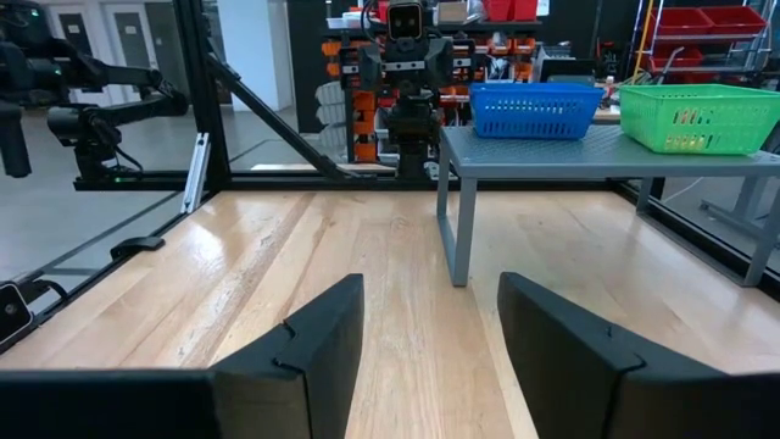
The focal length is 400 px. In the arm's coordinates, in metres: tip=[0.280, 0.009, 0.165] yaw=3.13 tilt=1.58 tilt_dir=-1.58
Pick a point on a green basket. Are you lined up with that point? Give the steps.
Green basket: at (700, 116)
Going straight down, the gripper lands: below the image
Error right in the image ≈ 0.284 m
Error up in the image ≈ 0.287 m
Image right, in the arm's axes = (cos(yaw), sin(yaw)) = (cos(3.13), sin(3.13)) = (-1.000, 0.012)
Image up, in the arm's axes = (-sin(yaw), cos(yaw)) = (-0.012, -1.000)
Move = error right × image right + error up × image up = 0.284 × (-1.000, 0.012) + 0.287 × (-0.012, -1.000) = (-0.287, -0.284) m
New position = tip + move = (0.280, 0.009) + (-0.287, -0.284) = (-0.007, -0.275) m
Distance to move = √((-0.287)² + (-0.284)²) = 0.404 m
Lined up (within 0.02 m)? 0.404 ≥ 0.02, so no
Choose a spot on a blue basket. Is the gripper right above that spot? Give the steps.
Blue basket: at (536, 110)
Going straight down, the gripper lands: below the image
Error right in the image ≈ 0.157 m
Error up in the image ≈ 0.373 m
Image right, in the arm's axes = (cos(yaw), sin(yaw)) = (cos(3.13), sin(3.13)) = (-1.000, 0.012)
Image up, in the arm's axes = (-sin(yaw), cos(yaw)) = (-0.012, -1.000)
Move = error right × image right + error up × image up = 0.157 × (-1.000, 0.012) + 0.373 × (-0.012, -1.000) = (-0.161, -0.371) m
New position = tip + move = (0.280, 0.009) + (-0.161, -0.371) = (0.119, -0.362) m
Distance to move = √((-0.161)² + (-0.371)²) = 0.404 m
Lined up (within 0.02 m)? 0.404 ≥ 0.02, so no
